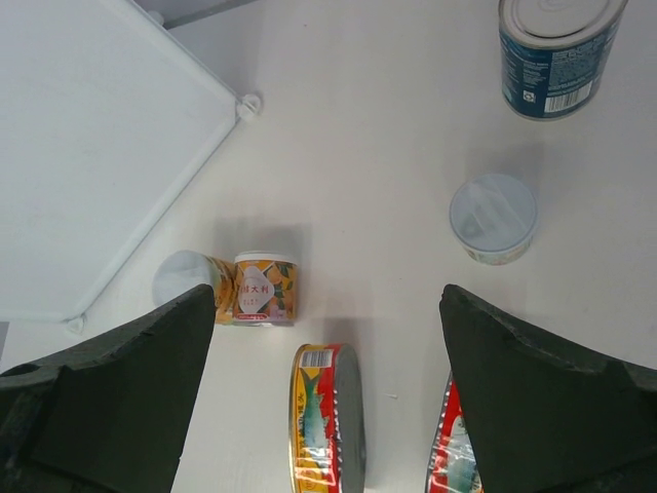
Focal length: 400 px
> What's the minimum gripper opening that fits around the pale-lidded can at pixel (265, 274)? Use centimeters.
6.1cm.
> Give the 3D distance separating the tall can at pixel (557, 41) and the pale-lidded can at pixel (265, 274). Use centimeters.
31.3cm.
